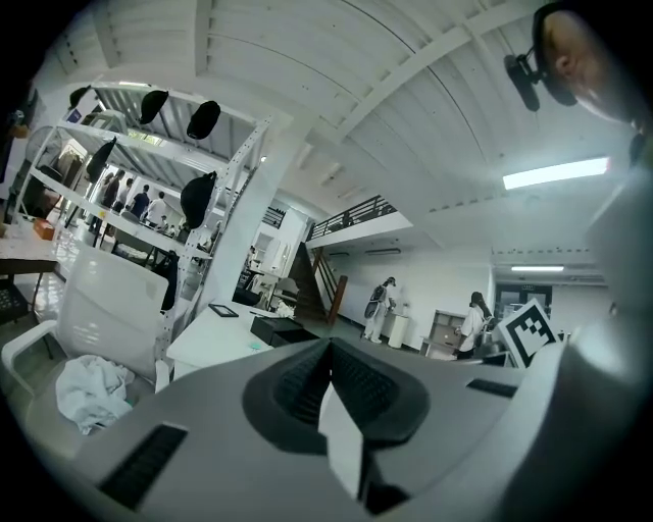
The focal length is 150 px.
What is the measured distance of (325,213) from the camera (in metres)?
6.52

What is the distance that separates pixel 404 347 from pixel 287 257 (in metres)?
3.26

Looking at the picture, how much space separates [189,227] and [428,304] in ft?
12.54

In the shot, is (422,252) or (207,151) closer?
(207,151)

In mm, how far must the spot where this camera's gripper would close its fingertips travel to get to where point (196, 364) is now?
452

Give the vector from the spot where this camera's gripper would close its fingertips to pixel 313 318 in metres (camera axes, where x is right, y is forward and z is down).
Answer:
(-0.320, 3.628, 1.374)

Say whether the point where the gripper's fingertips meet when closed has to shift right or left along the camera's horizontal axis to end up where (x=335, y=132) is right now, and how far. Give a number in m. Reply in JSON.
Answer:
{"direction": "right", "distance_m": 0.098}

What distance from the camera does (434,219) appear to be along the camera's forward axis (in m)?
2.37

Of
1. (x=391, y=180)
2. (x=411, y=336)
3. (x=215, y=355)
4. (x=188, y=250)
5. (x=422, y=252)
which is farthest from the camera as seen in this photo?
(x=422, y=252)

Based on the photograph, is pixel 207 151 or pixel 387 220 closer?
pixel 207 151

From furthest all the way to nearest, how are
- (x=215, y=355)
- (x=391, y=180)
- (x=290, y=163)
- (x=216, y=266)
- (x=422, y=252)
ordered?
(x=422, y=252) > (x=391, y=180) > (x=290, y=163) > (x=216, y=266) > (x=215, y=355)

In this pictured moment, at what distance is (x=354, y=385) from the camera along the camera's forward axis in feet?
0.23

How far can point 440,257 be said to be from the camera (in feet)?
9.87

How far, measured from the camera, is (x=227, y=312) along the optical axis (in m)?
0.72

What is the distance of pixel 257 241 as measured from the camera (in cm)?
567.7

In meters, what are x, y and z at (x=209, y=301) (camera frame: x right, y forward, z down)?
(-0.838, 0.936, 0.282)

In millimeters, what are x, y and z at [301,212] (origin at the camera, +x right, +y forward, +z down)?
(-1078, 6502, -2179)

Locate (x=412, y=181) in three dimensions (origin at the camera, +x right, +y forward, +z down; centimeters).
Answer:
(124.1, 189.0, -115.5)

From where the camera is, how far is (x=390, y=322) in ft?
10.69

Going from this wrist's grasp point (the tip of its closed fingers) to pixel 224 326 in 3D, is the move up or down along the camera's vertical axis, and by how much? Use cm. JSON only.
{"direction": "down", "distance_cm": 23.2}

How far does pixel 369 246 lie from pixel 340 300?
1.97m

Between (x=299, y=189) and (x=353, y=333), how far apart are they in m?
5.64

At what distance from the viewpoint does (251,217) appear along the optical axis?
1090 millimetres

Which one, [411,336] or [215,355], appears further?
[411,336]

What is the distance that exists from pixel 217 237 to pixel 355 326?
13.255 ft

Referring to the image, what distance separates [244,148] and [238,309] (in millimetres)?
952

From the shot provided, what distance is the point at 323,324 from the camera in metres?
3.46
